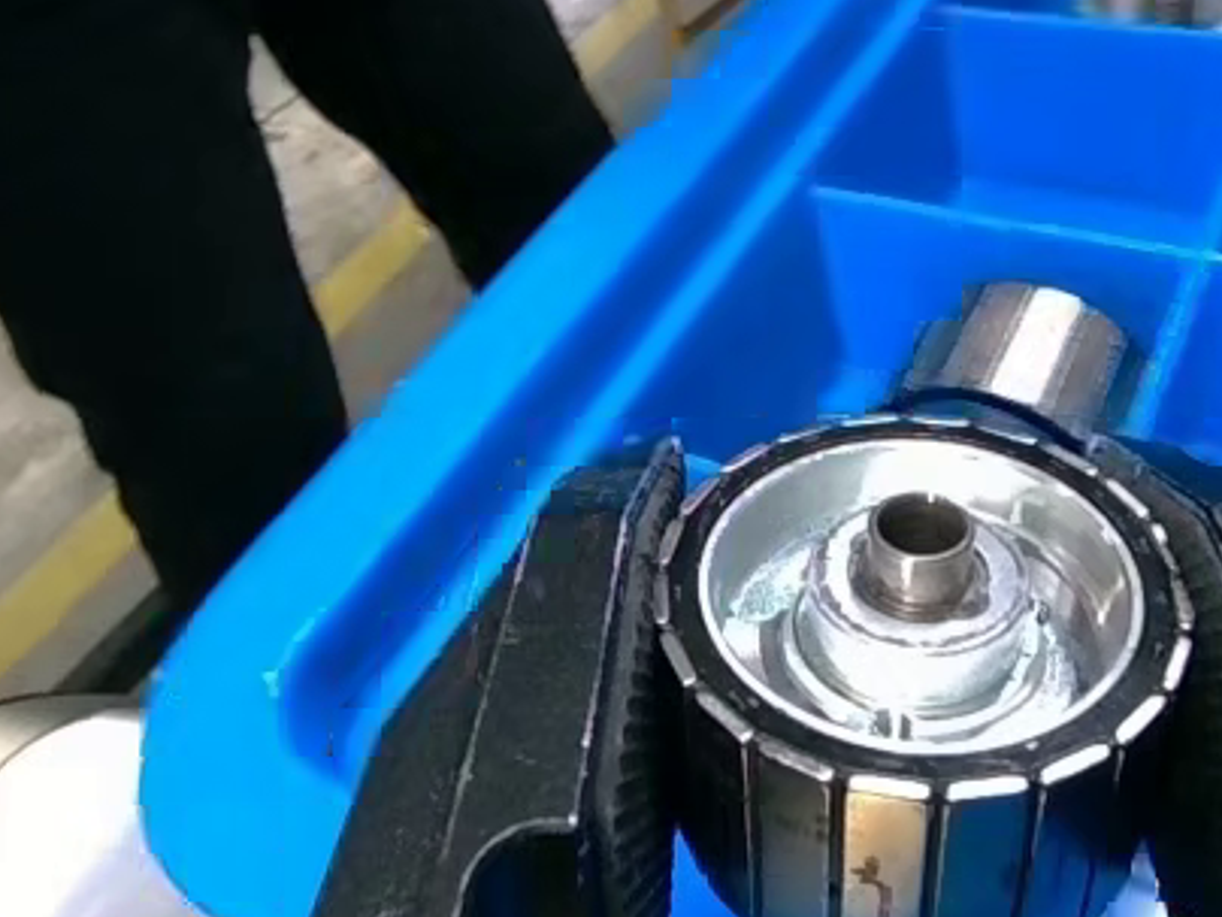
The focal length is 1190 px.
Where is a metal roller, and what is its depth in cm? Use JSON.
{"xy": [927, 624], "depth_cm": 7.5}
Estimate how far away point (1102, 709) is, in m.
0.071
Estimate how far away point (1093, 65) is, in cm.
18.5
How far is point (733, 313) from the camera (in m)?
0.155
